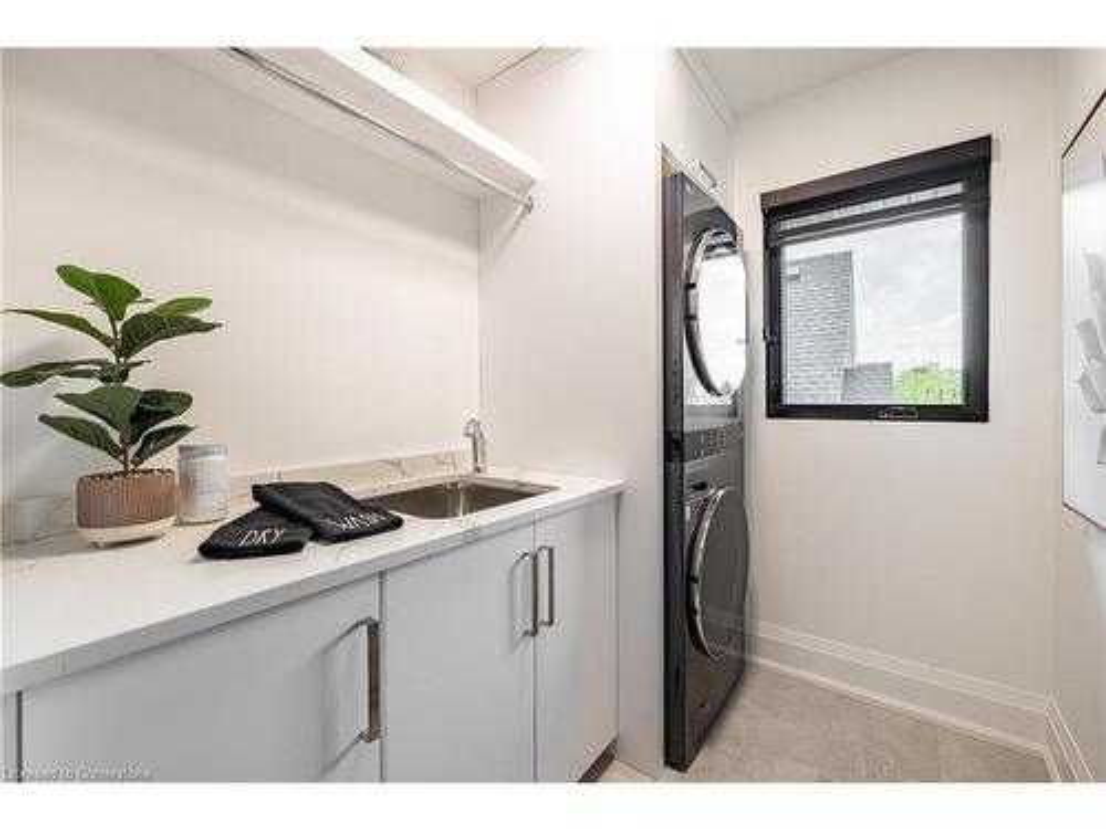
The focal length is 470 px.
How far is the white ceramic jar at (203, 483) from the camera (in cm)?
112.2
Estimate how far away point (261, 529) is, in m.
0.91
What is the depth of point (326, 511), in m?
1.07
